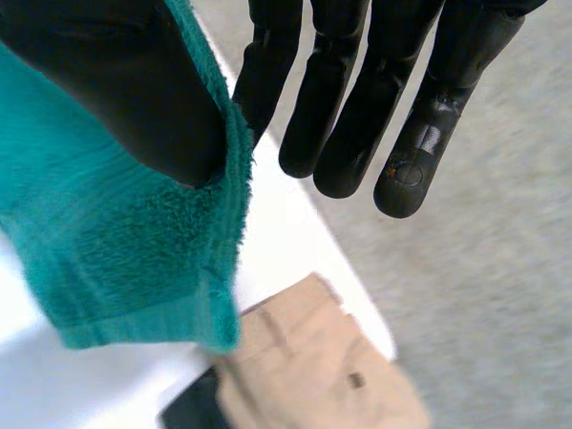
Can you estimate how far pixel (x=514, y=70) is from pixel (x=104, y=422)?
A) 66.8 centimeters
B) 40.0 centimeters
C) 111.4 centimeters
A

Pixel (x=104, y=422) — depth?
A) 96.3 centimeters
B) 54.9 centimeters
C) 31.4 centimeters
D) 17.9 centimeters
C

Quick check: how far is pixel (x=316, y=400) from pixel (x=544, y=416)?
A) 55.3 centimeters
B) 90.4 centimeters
A

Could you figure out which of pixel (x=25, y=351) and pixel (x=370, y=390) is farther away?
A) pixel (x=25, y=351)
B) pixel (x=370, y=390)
B

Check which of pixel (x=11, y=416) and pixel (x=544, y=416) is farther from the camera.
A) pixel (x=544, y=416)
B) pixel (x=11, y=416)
A

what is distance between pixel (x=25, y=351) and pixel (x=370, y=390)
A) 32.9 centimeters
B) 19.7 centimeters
A

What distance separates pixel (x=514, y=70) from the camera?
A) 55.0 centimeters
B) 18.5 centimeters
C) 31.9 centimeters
A

